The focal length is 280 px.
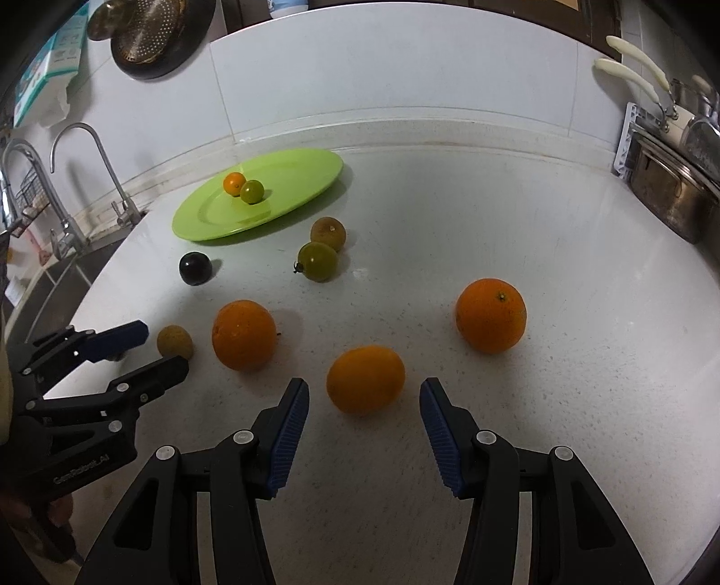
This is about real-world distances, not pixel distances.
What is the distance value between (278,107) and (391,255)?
0.34 meters

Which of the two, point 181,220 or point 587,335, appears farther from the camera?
point 181,220

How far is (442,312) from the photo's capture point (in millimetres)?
170

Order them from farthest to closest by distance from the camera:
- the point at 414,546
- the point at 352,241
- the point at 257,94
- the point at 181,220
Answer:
the point at 257,94 > the point at 181,220 > the point at 352,241 > the point at 414,546

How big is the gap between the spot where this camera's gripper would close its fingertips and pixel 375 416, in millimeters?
18

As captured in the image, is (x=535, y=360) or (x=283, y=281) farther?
(x=283, y=281)

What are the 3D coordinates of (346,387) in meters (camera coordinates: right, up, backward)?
(-0.008, -0.035, -0.120)

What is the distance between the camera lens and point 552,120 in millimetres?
306

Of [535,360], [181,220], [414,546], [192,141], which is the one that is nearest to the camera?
[414,546]

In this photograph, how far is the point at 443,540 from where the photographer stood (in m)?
0.09

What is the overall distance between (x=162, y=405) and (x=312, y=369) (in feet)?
0.36

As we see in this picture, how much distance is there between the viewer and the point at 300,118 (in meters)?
0.35

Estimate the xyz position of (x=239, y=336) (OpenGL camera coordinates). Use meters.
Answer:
(-0.064, -0.014, -0.133)

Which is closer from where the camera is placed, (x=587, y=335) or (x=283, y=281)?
(x=587, y=335)

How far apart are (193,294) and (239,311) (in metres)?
0.10

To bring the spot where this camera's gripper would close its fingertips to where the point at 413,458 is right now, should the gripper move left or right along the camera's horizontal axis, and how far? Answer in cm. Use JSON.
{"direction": "right", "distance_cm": 2.2}

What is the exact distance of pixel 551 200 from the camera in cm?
25.4

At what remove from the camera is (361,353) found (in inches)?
4.97

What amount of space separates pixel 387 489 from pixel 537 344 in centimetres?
12.0

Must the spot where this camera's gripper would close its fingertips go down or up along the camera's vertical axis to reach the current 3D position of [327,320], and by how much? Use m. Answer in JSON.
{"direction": "up", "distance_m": 0.030}

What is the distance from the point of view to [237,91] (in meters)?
0.30

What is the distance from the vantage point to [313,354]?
159 millimetres

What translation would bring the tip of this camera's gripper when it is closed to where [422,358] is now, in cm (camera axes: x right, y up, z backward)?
(3.2, 0.9, -2.2)

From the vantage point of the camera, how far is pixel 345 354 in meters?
0.13

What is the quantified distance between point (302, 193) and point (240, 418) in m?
0.23

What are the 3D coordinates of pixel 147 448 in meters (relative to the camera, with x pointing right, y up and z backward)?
(-0.141, -0.090, -0.122)

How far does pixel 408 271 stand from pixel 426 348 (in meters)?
0.06
